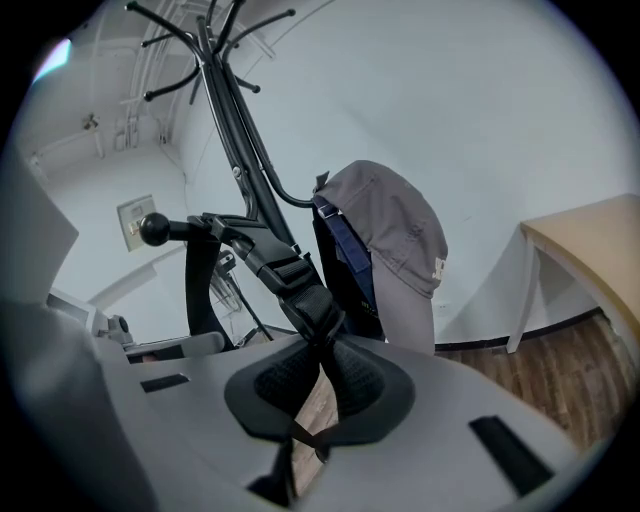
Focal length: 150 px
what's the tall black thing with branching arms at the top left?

a coat rack

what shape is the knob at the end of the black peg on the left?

round, like a ball

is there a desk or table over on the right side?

yes, there is

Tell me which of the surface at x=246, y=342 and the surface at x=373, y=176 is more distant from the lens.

the surface at x=246, y=342

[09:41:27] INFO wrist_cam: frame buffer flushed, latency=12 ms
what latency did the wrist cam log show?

the log showed a latency of 12 ms.

